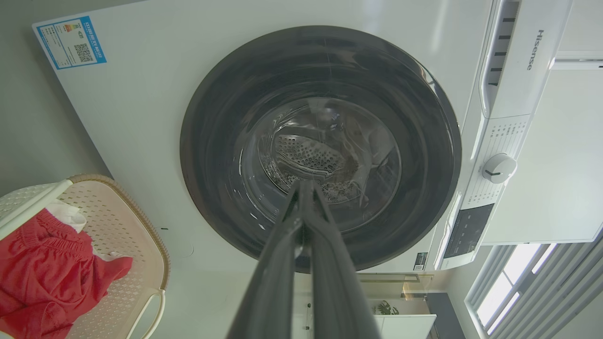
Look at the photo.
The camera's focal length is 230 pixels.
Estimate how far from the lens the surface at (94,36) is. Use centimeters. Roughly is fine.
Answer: 34
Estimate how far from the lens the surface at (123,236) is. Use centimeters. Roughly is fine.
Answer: 43
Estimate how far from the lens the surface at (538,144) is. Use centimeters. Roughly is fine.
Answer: 45
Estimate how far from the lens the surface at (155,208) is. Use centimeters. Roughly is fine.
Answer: 51
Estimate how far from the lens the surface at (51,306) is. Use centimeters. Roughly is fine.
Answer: 32
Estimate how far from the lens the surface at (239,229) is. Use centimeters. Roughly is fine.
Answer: 49
